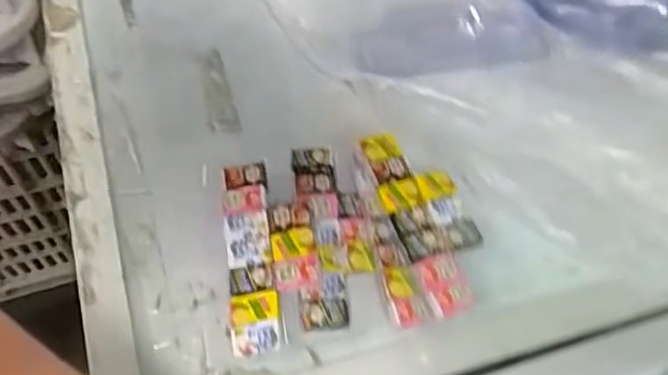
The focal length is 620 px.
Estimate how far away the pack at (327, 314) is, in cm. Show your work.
Edges: (299, 315), (348, 312)
True span ~ 2.7 cm
Span in pixels = sqrt((348 - 299)**2 + (315 - 312)**2) = 49 px
Depth = focal length * true span / span in pixels = 620 * 2.7 / 49 = 34.2 cm
